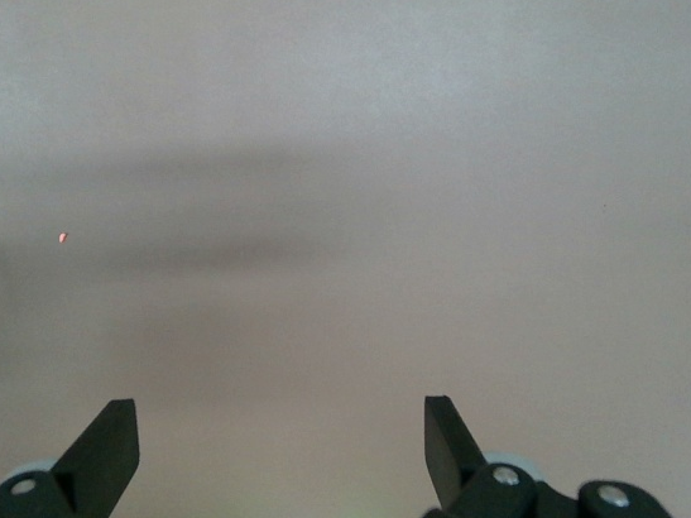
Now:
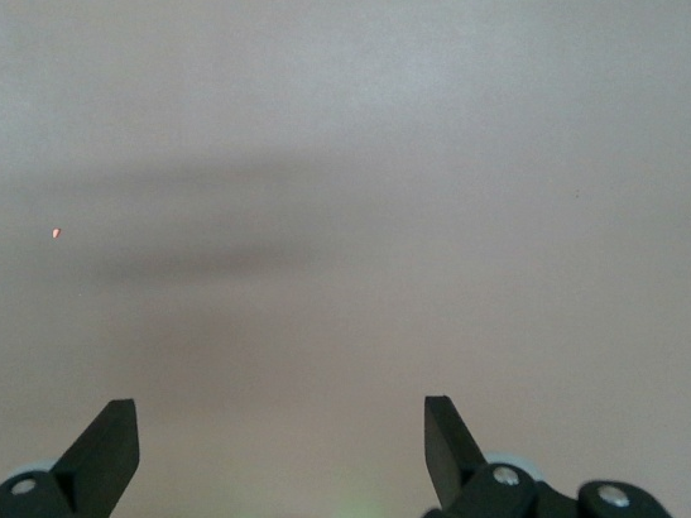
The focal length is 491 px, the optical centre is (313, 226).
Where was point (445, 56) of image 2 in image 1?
[470, 62]
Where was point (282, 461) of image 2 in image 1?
[290, 475]
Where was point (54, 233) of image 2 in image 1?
[61, 237]
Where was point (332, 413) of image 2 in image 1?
[343, 427]
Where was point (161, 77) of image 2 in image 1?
[174, 79]
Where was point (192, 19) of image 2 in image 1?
[208, 19]
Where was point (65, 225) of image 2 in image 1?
[71, 229]
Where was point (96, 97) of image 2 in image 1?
[107, 98]
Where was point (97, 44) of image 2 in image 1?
[109, 43]
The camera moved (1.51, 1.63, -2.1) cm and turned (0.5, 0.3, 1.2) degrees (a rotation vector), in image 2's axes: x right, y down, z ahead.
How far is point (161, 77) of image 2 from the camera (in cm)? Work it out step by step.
In image 1: (174, 79)
Lens distortion: small
Corrected for the turn = (174, 79) rotated by (-0.5, -0.3, -1.2) degrees = (169, 86)
Shift in y = 86 - 77 = 9 px, too small to triangulate
Depth by eye ≈ 57.2 cm
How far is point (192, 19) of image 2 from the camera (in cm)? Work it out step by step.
In image 1: (208, 19)
Lens distortion: small
Corrected for the turn = (208, 19) rotated by (-0.5, -0.3, -1.2) degrees = (201, 26)
Shift in x = 201 - 192 = 9 px, too small to triangulate
Depth by eye ≈ 55.7 cm
